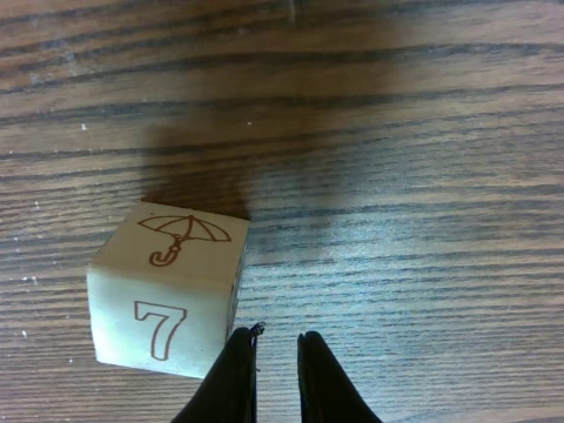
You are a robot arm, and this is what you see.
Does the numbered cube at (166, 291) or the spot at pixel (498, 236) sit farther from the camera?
the spot at pixel (498, 236)
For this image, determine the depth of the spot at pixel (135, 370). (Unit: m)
approximately 0.139 metres
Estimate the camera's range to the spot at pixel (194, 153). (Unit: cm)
approximately 9.7 centimetres
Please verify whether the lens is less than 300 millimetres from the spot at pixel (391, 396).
yep
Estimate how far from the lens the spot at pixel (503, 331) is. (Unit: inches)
approximately 4.7 inches
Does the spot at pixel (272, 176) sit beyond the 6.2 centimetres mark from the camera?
yep
